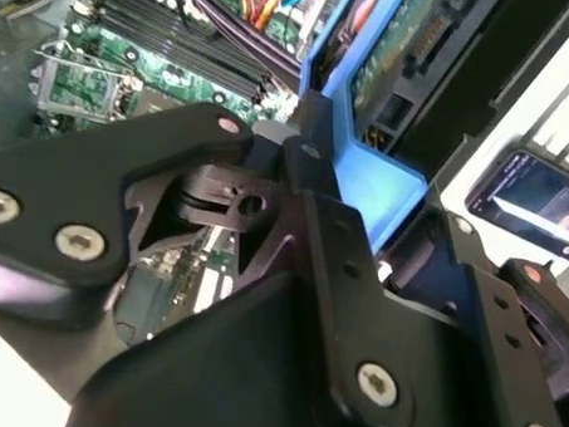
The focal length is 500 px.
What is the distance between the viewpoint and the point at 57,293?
6.5 centimetres

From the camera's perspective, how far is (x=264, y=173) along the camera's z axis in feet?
0.37

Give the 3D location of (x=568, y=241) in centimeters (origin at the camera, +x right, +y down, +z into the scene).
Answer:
(27.9, 2.8, 47.3)

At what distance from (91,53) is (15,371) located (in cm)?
36.9

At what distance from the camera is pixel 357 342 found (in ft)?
0.23

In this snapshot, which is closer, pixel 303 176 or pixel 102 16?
pixel 303 176

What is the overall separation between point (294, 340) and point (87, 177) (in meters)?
0.04

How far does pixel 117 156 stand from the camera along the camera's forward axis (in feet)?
0.28

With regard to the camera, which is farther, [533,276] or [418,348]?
[533,276]

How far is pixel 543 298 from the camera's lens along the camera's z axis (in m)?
0.11

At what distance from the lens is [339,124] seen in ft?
0.44

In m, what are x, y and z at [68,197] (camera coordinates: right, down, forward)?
(-0.032, -0.002, 0.075)

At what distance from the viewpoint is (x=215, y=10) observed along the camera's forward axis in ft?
1.00

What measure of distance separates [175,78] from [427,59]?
31.0cm

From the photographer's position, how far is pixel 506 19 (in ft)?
0.36

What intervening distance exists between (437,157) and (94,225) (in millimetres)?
88

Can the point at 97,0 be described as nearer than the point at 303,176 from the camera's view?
No

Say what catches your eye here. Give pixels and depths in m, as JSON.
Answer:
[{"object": "disk", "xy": [383, 186], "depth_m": 0.125}]
